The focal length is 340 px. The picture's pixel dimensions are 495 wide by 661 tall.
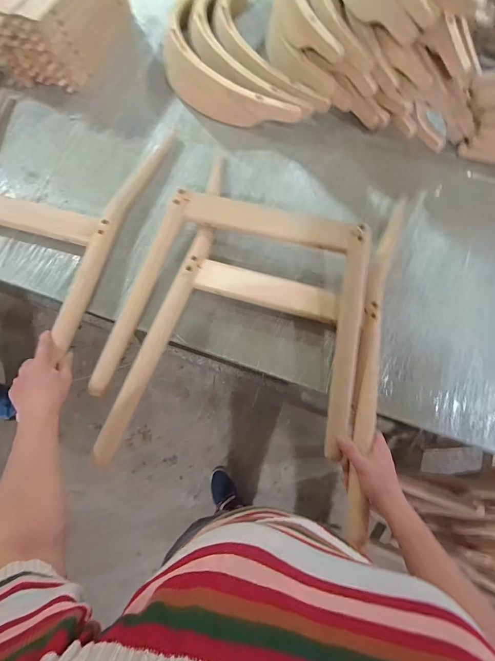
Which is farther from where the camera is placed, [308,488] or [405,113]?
[308,488]

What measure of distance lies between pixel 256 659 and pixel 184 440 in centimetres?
118.5

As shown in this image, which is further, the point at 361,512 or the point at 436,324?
the point at 436,324

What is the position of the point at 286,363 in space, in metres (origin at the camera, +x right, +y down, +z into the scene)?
(0.071, 0.061, 0.623)

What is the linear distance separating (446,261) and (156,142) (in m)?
0.71

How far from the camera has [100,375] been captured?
23.18 inches

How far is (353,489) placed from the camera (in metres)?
0.52

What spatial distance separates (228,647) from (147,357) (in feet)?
1.41

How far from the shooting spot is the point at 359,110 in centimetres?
80.5

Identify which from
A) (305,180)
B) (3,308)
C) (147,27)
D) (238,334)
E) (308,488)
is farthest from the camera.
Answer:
(3,308)

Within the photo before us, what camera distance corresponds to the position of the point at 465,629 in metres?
0.25

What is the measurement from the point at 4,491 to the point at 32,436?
0.270 feet

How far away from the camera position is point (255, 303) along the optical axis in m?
0.66

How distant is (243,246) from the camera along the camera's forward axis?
0.70 metres

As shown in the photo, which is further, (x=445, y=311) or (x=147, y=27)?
(x=147, y=27)

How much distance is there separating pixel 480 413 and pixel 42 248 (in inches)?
35.14

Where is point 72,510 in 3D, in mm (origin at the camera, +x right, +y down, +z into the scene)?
(-589, 606, 1141)

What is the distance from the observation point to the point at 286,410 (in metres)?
1.35

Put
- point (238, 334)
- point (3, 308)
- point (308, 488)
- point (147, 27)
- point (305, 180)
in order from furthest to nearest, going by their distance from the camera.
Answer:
point (3, 308), point (308, 488), point (147, 27), point (305, 180), point (238, 334)

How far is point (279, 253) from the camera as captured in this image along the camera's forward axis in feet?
2.30

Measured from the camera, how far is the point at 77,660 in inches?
7.23

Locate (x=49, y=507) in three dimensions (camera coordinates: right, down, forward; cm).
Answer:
(-22.1, 19.7, 37.8)

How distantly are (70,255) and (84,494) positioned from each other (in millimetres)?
892
